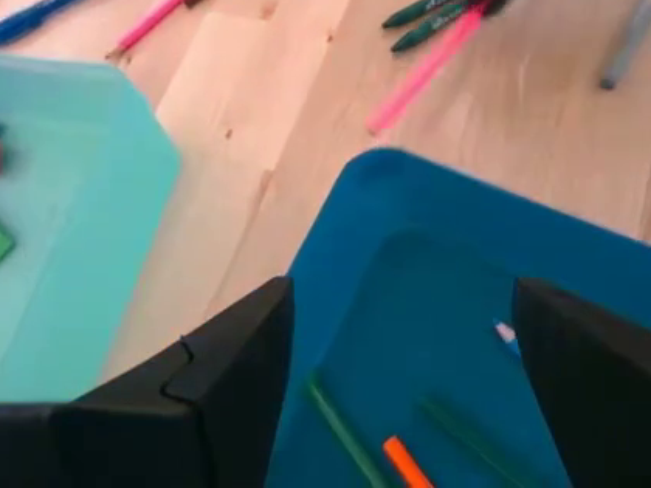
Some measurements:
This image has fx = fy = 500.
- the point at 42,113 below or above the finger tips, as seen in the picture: Above
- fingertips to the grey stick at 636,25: Right by 139 mm, then up by 59 mm, then forward by 192 mm
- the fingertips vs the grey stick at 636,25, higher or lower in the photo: Lower
